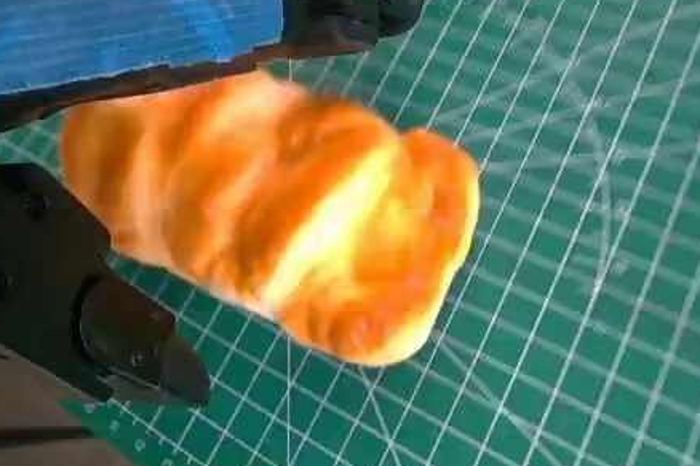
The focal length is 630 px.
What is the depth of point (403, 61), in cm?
19.8
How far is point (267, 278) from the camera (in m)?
0.138
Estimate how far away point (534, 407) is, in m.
0.149
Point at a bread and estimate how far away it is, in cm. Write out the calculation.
Pixel: (270, 190)
Edge pixels: (66, 118), (452, 272)
Apparent span = √((452 - 66)² + (272 - 118)²) = 416 px
True span ≈ 10.4 cm
Depth = focal length · true span / apparent span = 630 · 10.4 / 416 = 15.8 cm
